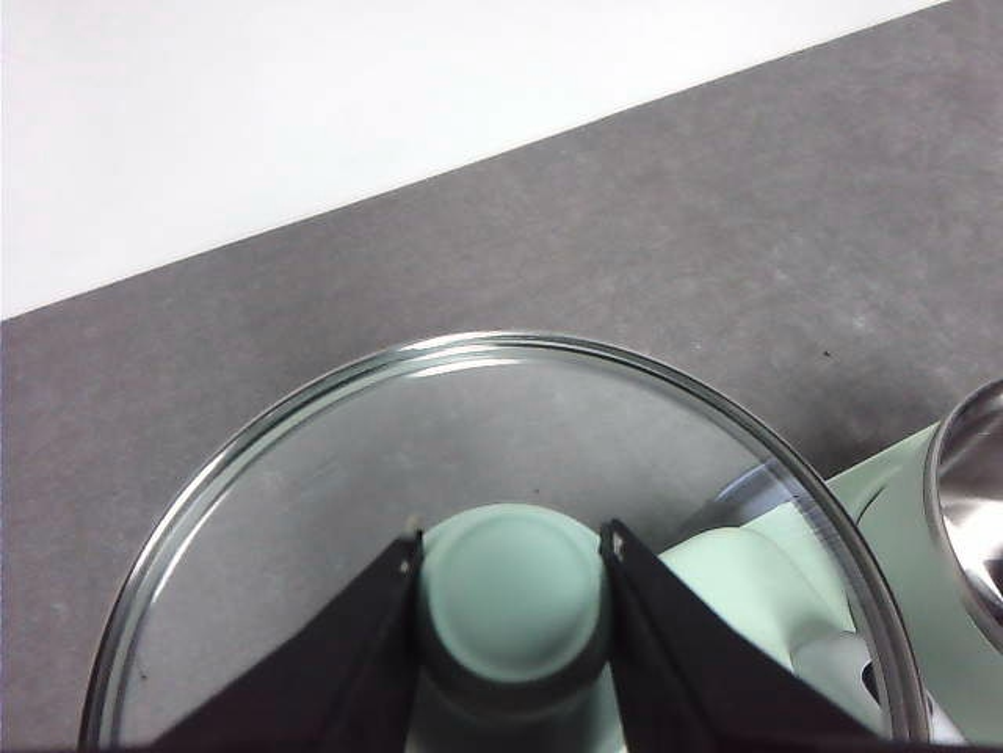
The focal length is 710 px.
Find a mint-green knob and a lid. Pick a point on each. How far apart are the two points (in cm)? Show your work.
Mint-green knob: pixel (513, 603), depth ≈ 10.2 cm
Lid: pixel (615, 454), depth ≈ 38.3 cm
Difference across the image ≈ 5.6 cm
Depth difference = 38.3 - 10.2 = 28.1 cm
Total distance = √(difference across the image² + depth difference²) = √(5.6² + 28.1²) = 28.7 cm
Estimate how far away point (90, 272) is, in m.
0.50
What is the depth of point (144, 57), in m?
0.41
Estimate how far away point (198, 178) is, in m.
0.49
